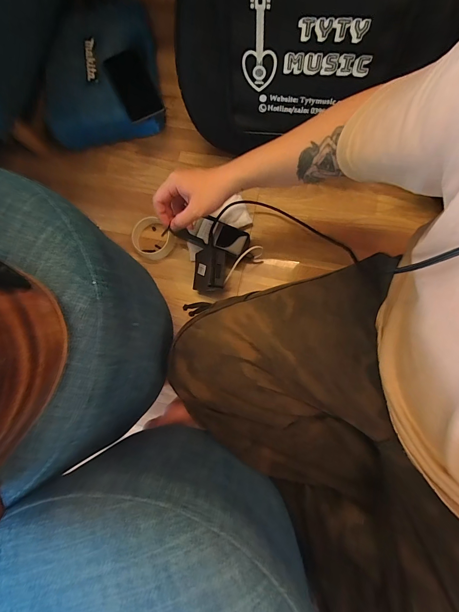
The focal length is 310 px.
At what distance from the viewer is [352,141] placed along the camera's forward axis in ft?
0.99

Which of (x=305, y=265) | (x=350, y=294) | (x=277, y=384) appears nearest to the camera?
(x=277, y=384)

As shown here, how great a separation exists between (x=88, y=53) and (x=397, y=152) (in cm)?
68.3

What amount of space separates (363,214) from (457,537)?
1.731 ft

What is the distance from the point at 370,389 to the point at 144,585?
0.31 meters

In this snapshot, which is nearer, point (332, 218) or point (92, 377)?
point (92, 377)

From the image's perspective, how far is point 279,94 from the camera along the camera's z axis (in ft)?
1.63

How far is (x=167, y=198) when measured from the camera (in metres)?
0.47

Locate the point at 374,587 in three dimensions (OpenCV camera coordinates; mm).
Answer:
(174, 338, 367)

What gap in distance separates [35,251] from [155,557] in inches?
10.38

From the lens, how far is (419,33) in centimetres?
40.1

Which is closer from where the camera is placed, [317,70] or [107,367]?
[107,367]

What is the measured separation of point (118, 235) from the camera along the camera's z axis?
2.173ft

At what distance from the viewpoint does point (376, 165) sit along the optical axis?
0.945ft

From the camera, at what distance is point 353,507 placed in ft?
1.38

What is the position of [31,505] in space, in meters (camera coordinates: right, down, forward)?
(-0.165, 0.166, 0.255)

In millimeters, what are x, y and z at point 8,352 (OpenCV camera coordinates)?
(-130, 27, 179)

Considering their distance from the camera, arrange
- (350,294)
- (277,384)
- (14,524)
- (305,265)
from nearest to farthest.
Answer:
(14,524)
(277,384)
(350,294)
(305,265)

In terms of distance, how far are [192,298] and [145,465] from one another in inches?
14.85

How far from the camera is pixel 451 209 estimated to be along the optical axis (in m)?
0.23

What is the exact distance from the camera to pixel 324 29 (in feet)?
1.35

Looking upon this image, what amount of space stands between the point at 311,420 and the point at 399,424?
4.03 inches

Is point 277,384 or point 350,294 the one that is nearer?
point 277,384
